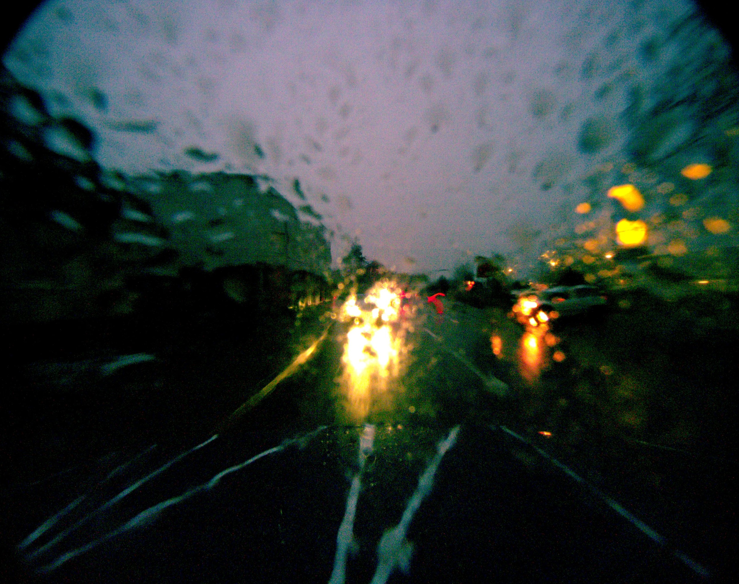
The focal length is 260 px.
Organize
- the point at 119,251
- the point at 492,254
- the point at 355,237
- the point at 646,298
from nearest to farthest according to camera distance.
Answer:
the point at 119,251, the point at 646,298, the point at 492,254, the point at 355,237

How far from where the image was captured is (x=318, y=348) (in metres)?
8.10

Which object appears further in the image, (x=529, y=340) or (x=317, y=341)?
(x=529, y=340)

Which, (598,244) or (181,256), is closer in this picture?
(181,256)

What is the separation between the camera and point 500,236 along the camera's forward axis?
63.9 ft

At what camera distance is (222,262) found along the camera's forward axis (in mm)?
15912

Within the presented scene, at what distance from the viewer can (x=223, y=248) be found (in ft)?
52.2

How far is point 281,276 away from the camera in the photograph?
788 inches

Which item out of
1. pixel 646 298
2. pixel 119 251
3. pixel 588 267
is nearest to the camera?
pixel 119 251

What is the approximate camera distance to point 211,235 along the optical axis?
16.3m

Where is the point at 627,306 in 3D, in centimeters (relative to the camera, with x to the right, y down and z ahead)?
(1579, 71, 1598)

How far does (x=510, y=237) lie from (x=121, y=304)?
2173 cm

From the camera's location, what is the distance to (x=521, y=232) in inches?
740

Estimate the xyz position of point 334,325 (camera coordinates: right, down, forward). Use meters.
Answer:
(-1.91, 1.57, 13.39)

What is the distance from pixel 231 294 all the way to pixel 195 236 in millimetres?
4876

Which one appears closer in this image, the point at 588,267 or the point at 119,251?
the point at 119,251

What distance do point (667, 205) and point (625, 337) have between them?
5.13 m

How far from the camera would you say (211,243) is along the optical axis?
621 inches

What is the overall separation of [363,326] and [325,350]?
18.2 feet

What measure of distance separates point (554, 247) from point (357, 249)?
44.0 meters

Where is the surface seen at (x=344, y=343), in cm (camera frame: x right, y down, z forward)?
(-88, 161, 859)

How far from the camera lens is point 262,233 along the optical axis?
16.8 metres

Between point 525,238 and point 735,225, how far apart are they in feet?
40.8
